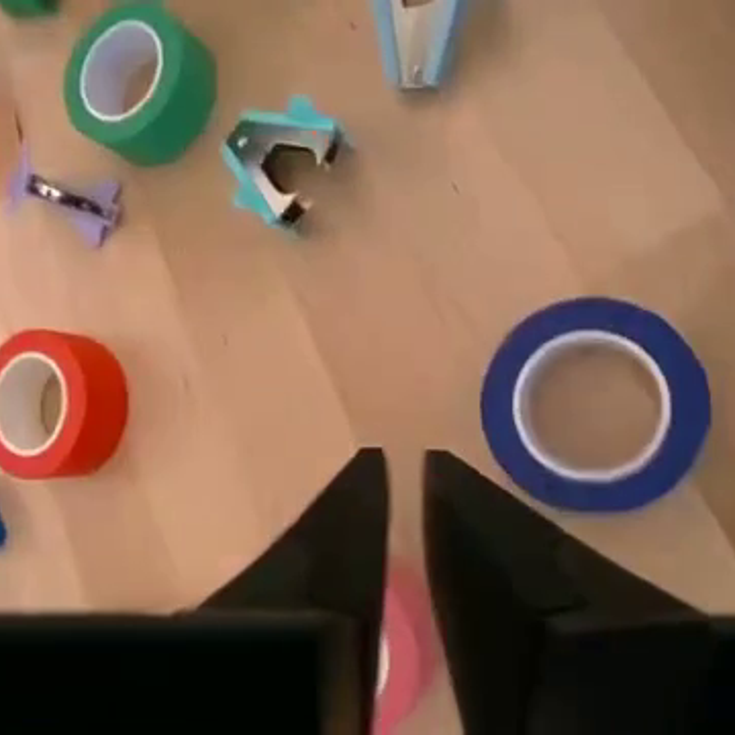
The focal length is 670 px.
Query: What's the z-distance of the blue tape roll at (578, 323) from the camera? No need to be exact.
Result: 196 millimeters
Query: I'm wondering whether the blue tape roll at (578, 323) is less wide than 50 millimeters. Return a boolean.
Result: false
